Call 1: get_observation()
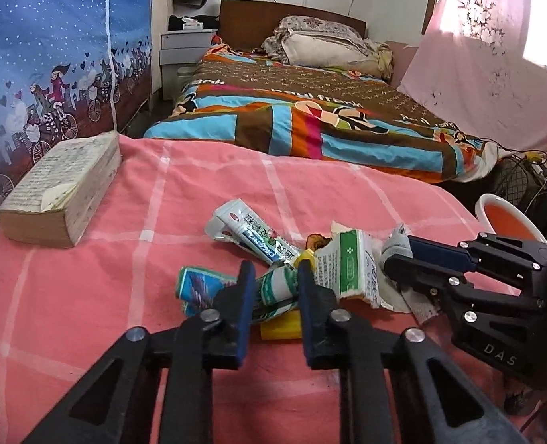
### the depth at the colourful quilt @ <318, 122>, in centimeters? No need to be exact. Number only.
51

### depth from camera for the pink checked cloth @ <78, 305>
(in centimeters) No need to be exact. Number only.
10

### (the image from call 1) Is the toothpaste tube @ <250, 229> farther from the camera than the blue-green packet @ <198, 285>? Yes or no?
yes

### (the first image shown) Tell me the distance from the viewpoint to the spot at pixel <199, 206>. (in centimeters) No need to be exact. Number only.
18

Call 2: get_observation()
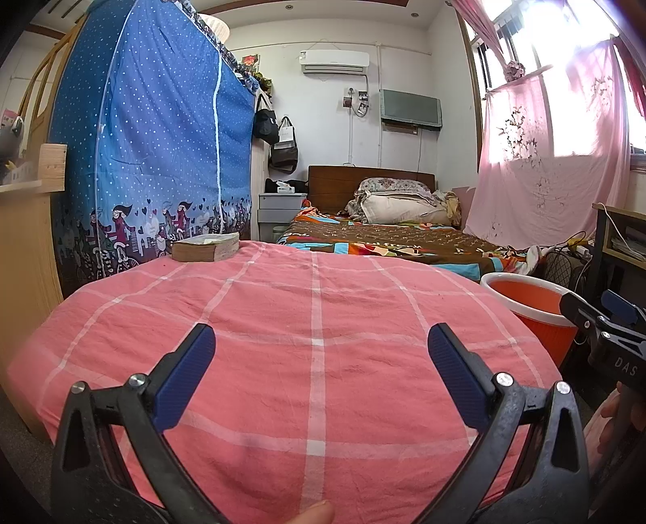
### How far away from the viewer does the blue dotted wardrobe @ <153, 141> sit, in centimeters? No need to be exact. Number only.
68

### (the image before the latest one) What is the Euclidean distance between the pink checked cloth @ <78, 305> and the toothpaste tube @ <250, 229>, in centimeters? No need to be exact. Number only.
12

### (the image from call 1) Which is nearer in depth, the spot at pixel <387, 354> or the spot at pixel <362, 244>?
spot at pixel <387, 354>

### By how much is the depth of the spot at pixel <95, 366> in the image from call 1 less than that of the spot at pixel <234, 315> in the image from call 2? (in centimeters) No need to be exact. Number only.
17

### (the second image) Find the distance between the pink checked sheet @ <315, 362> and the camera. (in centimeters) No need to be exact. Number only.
16

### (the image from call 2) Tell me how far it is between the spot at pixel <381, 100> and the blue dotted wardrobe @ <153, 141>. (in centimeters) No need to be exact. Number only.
248

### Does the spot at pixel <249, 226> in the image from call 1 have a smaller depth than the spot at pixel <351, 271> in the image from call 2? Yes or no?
yes

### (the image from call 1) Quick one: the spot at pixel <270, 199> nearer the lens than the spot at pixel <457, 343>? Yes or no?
no

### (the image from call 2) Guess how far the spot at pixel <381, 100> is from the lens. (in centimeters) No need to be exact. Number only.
231

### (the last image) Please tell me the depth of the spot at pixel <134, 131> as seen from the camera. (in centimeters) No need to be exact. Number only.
57

